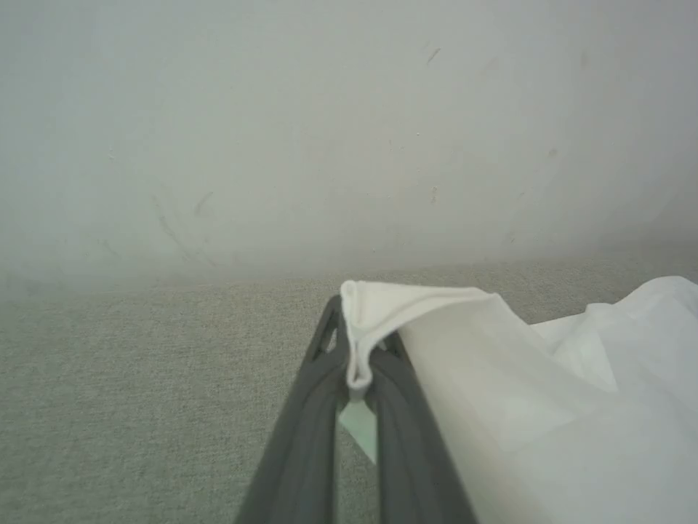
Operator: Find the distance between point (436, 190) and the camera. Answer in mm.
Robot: 352 mm
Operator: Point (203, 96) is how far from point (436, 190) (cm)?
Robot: 22.1 cm
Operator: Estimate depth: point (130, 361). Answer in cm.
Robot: 19.9 cm
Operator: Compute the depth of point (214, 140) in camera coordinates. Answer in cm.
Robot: 29.7 cm
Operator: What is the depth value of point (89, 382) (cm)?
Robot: 18.8 cm
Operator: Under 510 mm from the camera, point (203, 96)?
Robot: yes
